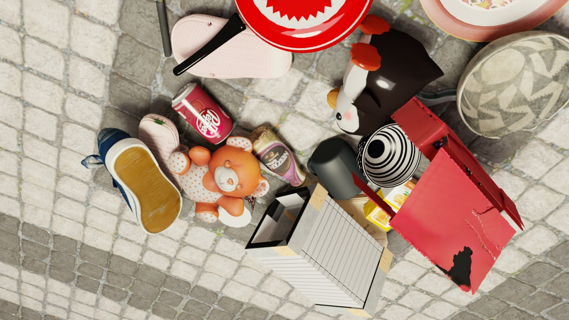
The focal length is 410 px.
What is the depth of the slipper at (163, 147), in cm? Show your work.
Edges: (138, 131), (181, 189)
Real size parallel to the image plane ≈ 14.9 cm
Size in the image = √((181 - 138)² + (189 - 131)²) = 72 px
Distance = focal length · real size / size in the image = 410 · 14.9 / 72 = 84.8 cm
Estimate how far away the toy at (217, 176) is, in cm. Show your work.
Edges: (201, 146), (237, 227)
Real size parallel to the image plane ≈ 16.9 cm
Size in the image = √((237 - 201)² + (227 - 146)²) = 89 px
Distance = focal length · real size / size in the image = 410 · 16.9 / 89 = 77.9 cm
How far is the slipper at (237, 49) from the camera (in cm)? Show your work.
Edges: (171, 39), (292, 63)
Real size parallel to the image plane ≈ 20.7 cm
Size in the image = √((292 - 171)² + (63 - 39)²) = 123 px
Distance = focal length · real size / size in the image = 410 · 20.7 / 123 = 69.0 cm
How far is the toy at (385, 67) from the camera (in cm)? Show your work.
Edges: (335, 120), (423, 46)
Real size parallel to the image plane ≈ 18.5 cm
Size in the image = √((423 - 335)² + (120 - 46)²) = 115 px
Distance = focal length · real size / size in the image = 410 · 18.5 / 115 = 66.0 cm
